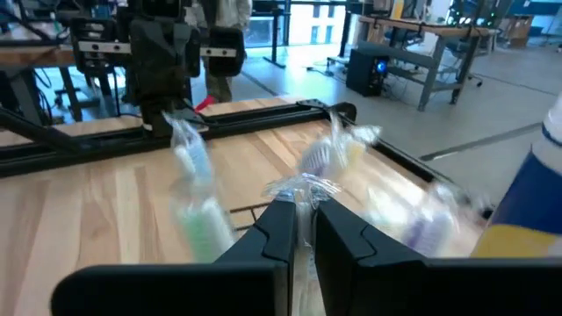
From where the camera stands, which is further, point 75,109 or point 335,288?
point 75,109

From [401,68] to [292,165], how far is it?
3.448 metres

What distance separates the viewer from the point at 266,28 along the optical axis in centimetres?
440.2

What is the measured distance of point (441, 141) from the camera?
2.407 metres

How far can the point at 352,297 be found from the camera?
2.49 inches

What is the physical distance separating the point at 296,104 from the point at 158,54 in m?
0.427

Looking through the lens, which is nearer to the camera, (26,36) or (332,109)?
(332,109)

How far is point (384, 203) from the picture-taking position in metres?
0.414

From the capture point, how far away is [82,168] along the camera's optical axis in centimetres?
45.4

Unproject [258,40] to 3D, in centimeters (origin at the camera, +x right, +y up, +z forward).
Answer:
(-32.7, 179.2, 445.8)

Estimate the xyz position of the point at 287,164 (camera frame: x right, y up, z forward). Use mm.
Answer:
(14, -16, 492)

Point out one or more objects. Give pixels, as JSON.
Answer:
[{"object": "wrapped brush", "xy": [309, 179]}]

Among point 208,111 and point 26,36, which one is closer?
point 208,111

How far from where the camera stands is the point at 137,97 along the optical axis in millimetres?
470

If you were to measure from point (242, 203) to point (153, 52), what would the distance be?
219 mm

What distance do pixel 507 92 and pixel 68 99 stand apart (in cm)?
486.4

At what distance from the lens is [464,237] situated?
360mm

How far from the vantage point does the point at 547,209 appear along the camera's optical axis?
20.7 cm
